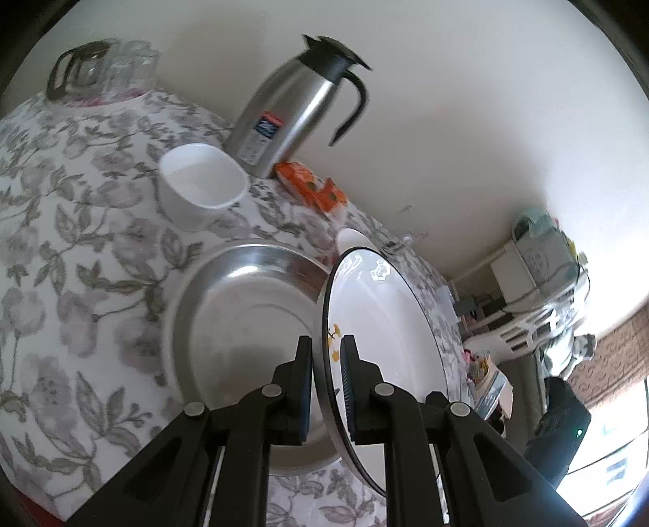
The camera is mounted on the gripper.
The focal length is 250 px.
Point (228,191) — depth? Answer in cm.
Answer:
30 centimetres
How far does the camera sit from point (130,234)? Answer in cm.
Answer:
22 centimetres
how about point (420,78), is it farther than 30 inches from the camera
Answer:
no
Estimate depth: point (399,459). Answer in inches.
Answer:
2 inches
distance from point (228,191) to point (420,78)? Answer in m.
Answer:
0.47 metres
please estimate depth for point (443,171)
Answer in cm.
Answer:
55 centimetres
